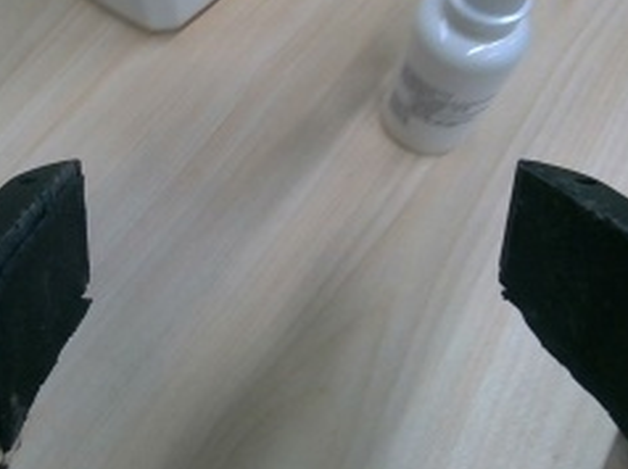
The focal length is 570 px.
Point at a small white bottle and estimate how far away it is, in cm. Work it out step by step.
Position in the image: (468, 46)
Opposite edges: (421, 2), (520, 52)
Span in the image = sqrt((520 - 421)**2 + (52 - 2)**2) = 111 px
Real span ~ 2.8 cm
Depth = focal length * real span / span in the image = 570 * 2.8 / 111 = 14.4 cm
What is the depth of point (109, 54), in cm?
21.2
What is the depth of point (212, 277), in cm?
17.6
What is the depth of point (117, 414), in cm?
16.0
